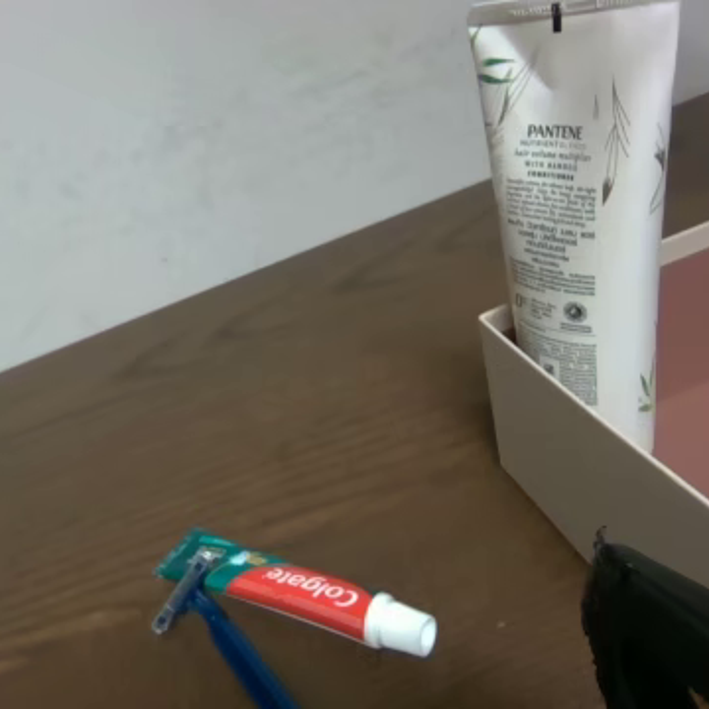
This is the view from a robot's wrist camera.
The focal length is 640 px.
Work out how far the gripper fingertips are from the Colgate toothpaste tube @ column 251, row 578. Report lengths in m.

0.210

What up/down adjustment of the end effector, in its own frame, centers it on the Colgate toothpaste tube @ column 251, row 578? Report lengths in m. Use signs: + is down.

0.149

